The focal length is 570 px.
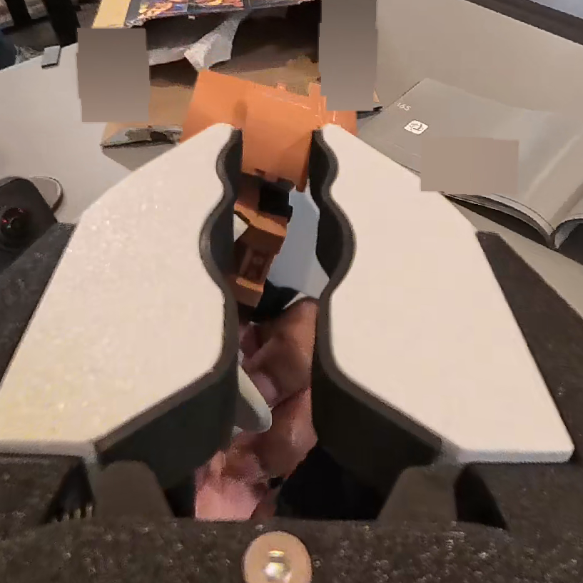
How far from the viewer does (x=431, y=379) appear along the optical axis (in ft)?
0.25

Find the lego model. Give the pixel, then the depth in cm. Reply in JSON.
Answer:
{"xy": [260, 128], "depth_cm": 13.0}

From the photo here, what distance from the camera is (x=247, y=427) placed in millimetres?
177

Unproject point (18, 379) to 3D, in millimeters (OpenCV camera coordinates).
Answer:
(-33, 10, 73)

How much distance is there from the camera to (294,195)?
203 mm

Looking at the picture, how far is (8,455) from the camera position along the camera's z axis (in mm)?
67

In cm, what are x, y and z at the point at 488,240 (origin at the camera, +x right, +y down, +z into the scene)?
(3.2, -0.9, 9.5)

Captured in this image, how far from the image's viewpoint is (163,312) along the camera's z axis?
0.08 meters

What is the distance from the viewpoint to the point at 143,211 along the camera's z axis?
97mm

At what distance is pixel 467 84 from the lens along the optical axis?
1.684ft

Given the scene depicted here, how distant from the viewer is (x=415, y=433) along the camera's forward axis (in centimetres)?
7.1
